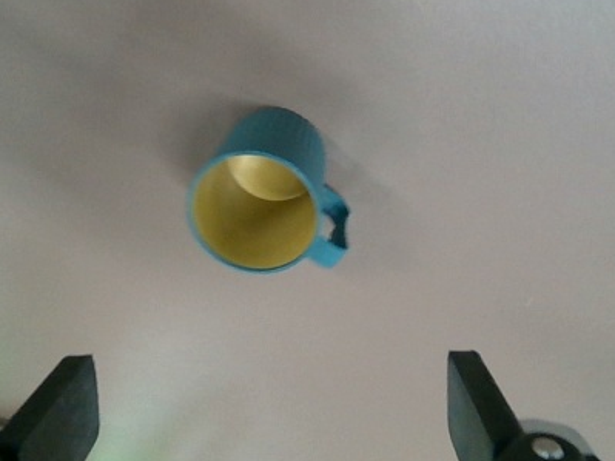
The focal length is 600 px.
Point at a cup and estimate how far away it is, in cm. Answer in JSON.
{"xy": [262, 201], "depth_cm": 45.4}
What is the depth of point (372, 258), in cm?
46.8
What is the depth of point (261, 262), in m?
0.381
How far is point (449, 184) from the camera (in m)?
0.440
